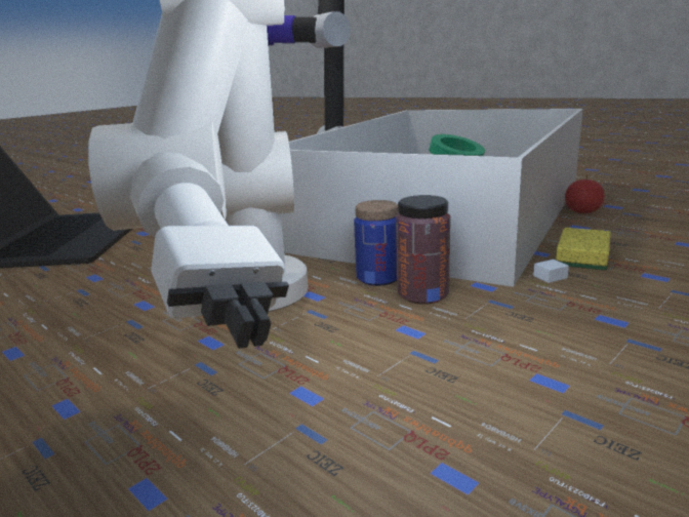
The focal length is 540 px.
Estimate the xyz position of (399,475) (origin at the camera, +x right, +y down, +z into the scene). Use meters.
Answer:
(0.041, 0.163, 0.404)

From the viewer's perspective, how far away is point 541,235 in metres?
0.874

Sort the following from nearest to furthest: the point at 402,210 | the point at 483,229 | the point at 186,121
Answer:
1. the point at 186,121
2. the point at 402,210
3. the point at 483,229

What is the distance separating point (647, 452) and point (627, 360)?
0.140 meters

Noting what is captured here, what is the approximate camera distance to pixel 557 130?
0.876 meters

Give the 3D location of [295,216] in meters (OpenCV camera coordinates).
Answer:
(-0.078, -0.066, 0.854)

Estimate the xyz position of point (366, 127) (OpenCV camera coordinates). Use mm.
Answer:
(47, -278, 1143)

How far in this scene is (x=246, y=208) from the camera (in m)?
0.655

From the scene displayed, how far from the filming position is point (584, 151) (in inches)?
63.58

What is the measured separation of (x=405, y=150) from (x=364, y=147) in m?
0.227

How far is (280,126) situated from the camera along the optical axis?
2695mm

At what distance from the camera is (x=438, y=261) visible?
0.657m

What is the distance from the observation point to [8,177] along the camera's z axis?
108.1cm

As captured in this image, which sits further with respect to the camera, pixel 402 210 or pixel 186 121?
pixel 402 210

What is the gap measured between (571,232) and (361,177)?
0.337 m

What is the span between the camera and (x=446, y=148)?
1.080 meters

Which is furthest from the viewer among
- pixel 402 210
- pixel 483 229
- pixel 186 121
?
pixel 483 229

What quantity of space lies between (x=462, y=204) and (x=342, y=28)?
0.574m

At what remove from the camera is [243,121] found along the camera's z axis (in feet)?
1.921

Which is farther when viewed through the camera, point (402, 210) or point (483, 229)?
point (483, 229)

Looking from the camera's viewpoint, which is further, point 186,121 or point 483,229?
point 483,229

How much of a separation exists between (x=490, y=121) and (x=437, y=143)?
0.219 m

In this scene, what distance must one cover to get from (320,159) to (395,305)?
0.257 meters
